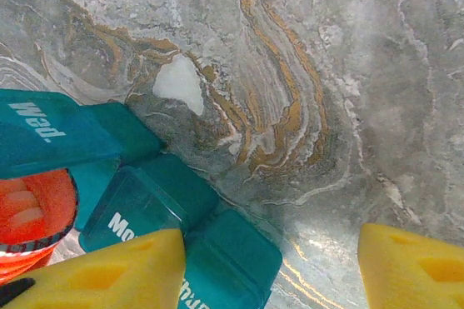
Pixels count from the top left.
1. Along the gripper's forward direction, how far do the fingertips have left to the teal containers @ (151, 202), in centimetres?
0.7 cm
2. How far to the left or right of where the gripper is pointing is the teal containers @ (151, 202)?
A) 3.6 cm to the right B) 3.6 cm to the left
B
